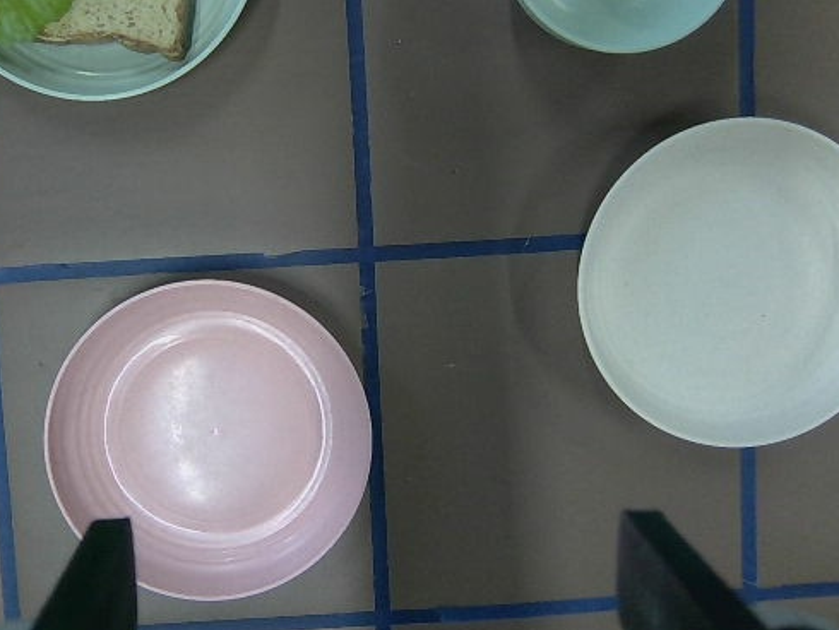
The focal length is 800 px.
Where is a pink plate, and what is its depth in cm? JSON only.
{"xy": [206, 437], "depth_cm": 52.7}
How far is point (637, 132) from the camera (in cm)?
50.0
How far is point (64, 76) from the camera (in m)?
0.484
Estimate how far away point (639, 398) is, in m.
0.505
